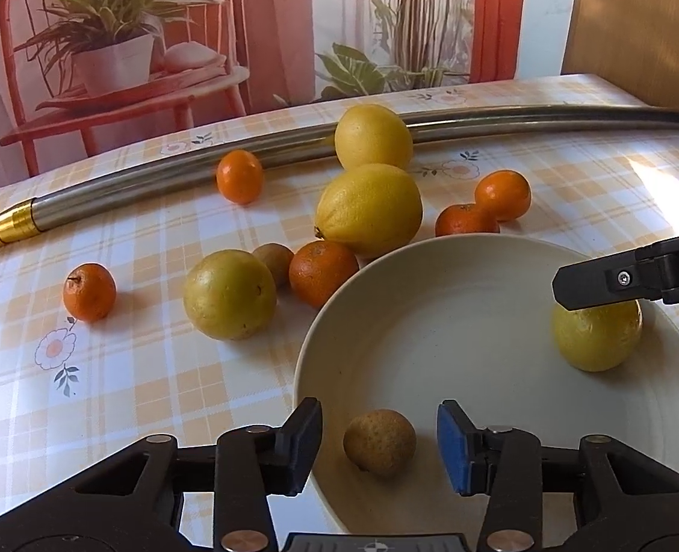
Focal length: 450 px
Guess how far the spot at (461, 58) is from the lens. about 28.8 inches
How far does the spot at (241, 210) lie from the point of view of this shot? about 12.6 inches
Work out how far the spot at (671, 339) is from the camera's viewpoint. about 7.3 inches
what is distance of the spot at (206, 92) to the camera about 27.3 inches
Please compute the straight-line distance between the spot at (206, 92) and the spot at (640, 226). about 26.2 inches
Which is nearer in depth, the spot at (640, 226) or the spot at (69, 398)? the spot at (69, 398)
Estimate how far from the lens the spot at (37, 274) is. about 11.1 inches
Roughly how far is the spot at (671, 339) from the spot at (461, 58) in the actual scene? about 27.4 inches
